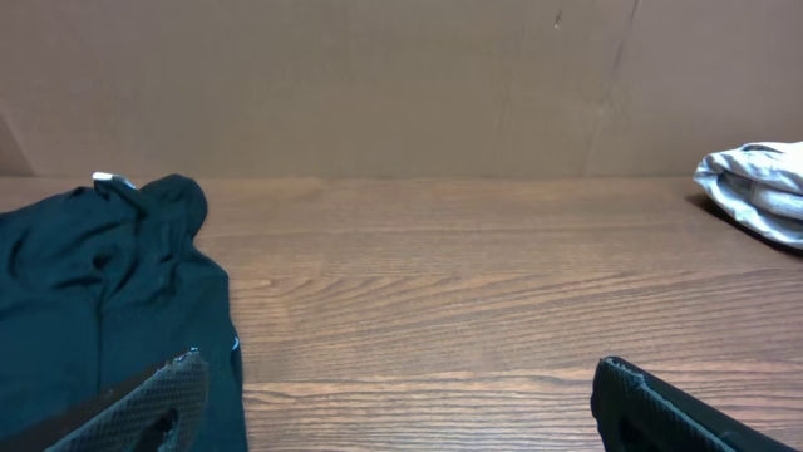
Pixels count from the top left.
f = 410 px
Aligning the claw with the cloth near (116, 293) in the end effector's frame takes 21.8 centimetres to the left and 10.7 centimetres down.
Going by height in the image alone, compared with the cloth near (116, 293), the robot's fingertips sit lower.
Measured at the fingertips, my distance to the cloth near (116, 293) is 30.3 centimetres.
